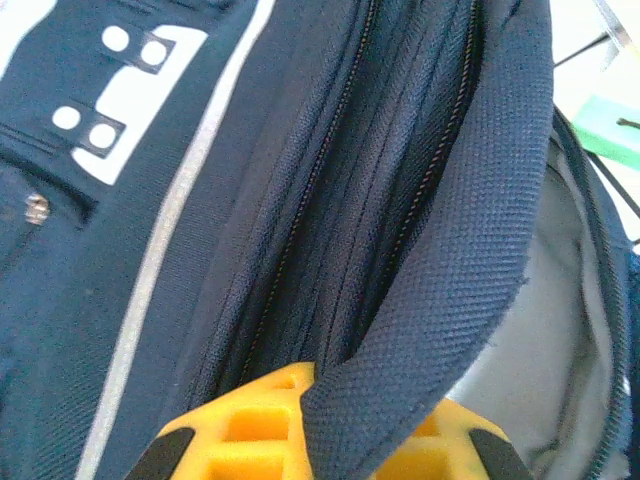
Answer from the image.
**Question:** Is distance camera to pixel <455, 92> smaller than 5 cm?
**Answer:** nope

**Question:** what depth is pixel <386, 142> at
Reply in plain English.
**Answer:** Somewhere near 9.6 cm.

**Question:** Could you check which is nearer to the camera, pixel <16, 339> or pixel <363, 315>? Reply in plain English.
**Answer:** It's pixel <363, 315>.

